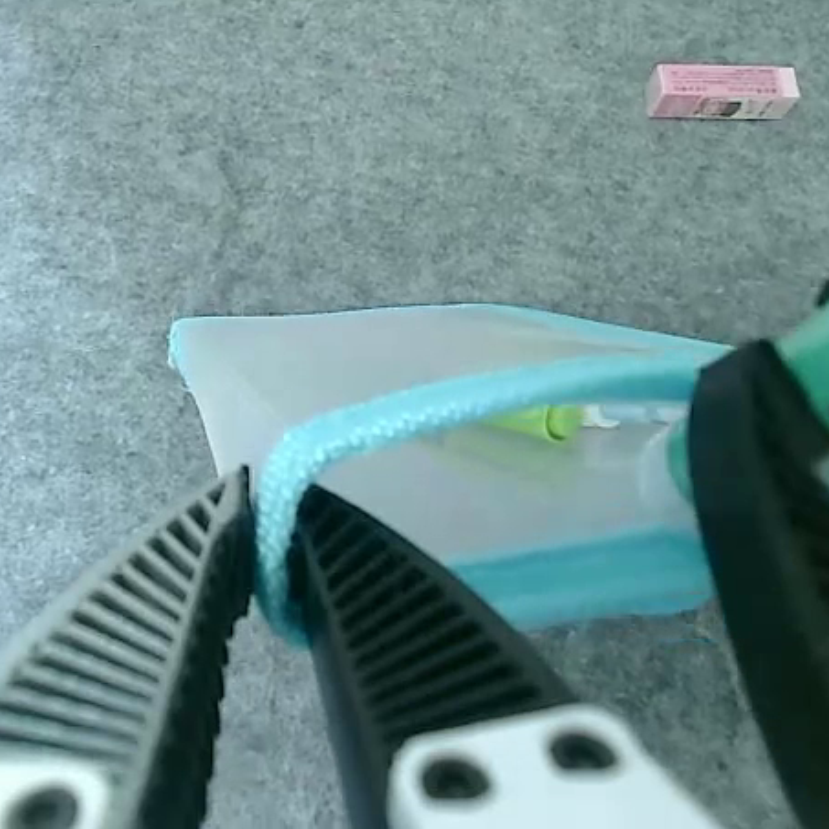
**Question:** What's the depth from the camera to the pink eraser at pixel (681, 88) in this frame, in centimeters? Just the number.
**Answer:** 33.4

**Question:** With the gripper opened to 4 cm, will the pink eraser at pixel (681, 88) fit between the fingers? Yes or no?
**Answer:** yes

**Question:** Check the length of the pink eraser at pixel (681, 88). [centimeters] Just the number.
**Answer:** 6.0

